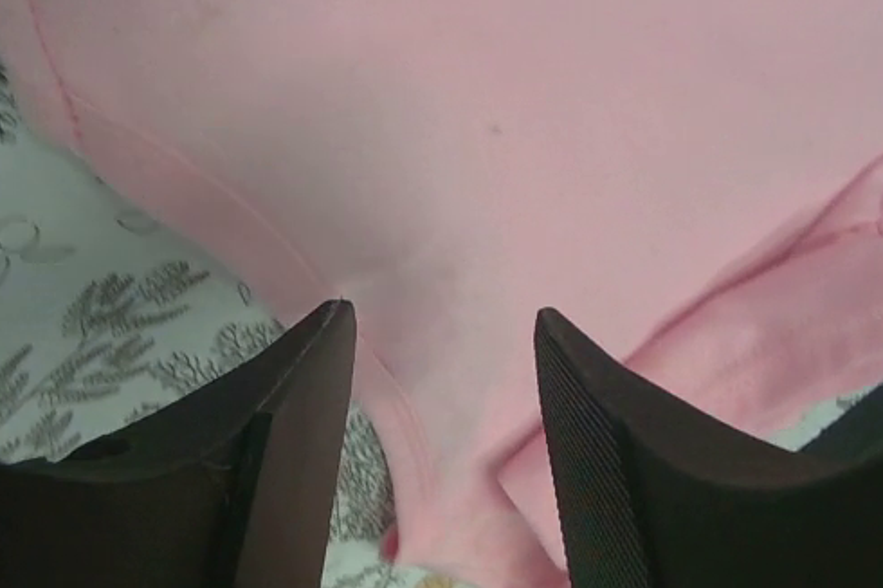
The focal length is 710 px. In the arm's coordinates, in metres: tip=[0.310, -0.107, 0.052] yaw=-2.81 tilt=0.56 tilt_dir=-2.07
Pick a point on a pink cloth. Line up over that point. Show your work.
Pink cloth: at (665, 69)
Going straight down, the gripper lands at: (376, 235)
Offset right in the picture ≈ 0.085 m
Offset up in the picture ≈ 0.033 m
Picture right, in the arm's axes = (cos(yaw), sin(yaw)) = (cos(-2.81), sin(-2.81)) = (-0.946, -0.326)
Picture up, in the arm's axes = (-sin(yaw), cos(yaw)) = (0.326, -0.946)
Move = offset right × picture right + offset up × picture up = 0.085 × (-0.946, -0.326) + 0.033 × (0.326, -0.946) = (-0.070, -0.059) m
New position = tip + move = (0.310, -0.107) + (-0.070, -0.059) = (0.240, -0.166) m
Distance to move = √((-0.070)² + (-0.059)²) = 0.092 m
Lined up before moving (within 0.02 m)? 0.092 ≥ 0.02, so no
